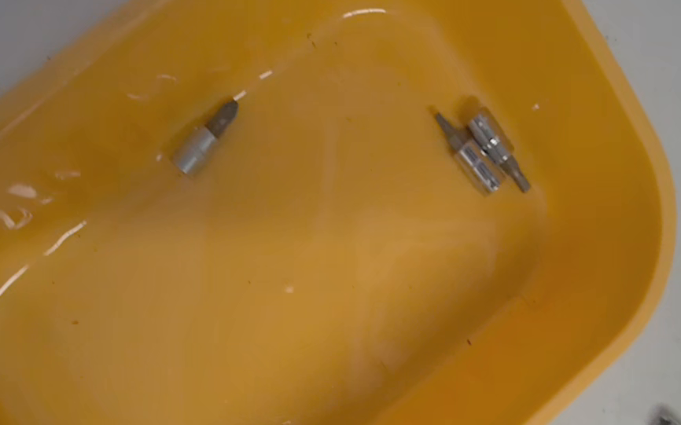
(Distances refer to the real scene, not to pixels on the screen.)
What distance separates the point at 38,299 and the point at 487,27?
0.651ft

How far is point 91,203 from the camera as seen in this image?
0.204 m

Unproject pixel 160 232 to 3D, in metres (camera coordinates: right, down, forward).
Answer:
(-0.072, 0.009, 0.212)

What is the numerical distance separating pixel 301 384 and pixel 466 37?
0.149m

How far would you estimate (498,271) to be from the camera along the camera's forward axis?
230 mm

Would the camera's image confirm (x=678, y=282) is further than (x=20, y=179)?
Yes

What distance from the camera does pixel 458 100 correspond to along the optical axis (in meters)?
0.231

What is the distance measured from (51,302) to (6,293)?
0.052ft

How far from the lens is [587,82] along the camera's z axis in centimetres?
18.2

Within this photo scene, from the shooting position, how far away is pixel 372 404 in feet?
0.714

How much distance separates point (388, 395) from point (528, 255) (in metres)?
0.084

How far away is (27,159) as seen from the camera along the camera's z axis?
16.5cm

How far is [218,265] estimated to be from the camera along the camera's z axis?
0.701ft

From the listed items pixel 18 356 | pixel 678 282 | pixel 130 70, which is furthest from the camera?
pixel 678 282

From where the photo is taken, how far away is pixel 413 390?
0.218 meters

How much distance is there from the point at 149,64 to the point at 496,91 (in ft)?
0.447

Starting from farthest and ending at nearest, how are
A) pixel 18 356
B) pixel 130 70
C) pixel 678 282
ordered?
pixel 678 282 → pixel 18 356 → pixel 130 70

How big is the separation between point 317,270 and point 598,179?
113 mm

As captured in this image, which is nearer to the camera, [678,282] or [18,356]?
[18,356]

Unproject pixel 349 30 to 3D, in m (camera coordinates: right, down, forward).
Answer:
(0.004, -0.068, 0.228)

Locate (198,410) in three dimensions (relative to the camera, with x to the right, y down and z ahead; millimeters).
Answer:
(-58, 77, 208)

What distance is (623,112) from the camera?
6.86 inches

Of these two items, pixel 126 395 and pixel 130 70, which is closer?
pixel 130 70
